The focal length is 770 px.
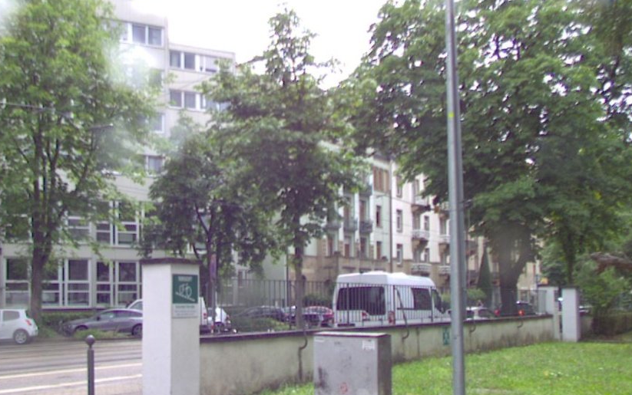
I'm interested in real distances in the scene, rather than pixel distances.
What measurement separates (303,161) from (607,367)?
331 inches

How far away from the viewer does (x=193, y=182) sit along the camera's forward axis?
42.3m

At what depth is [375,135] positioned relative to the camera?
32.2 metres

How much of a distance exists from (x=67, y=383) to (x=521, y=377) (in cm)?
893

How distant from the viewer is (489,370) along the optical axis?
531 inches

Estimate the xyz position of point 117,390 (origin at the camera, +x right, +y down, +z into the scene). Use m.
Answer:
(-3.71, 3.50, 13.70)

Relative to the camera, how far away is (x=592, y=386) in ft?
37.8

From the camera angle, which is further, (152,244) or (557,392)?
(152,244)

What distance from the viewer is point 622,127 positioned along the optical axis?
3339 cm

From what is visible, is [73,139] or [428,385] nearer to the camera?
[428,385]

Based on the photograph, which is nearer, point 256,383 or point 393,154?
point 256,383

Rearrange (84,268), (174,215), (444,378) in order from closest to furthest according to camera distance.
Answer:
(444,378) < (174,215) < (84,268)

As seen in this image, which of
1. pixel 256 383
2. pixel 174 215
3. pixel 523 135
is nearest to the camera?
pixel 256 383

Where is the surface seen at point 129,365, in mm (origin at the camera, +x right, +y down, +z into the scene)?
(-5010, 4366, 19847)

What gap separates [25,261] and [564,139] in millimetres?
28494

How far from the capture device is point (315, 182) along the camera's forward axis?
20.2 m

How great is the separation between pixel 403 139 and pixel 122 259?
64.4ft

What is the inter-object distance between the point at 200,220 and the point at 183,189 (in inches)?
163

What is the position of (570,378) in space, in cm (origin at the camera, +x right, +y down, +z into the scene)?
(396, 280, 1261)

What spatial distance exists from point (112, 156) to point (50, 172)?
4190 mm

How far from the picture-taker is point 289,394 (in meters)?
10.3

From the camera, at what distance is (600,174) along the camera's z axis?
29.6m

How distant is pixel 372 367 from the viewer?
8014 mm
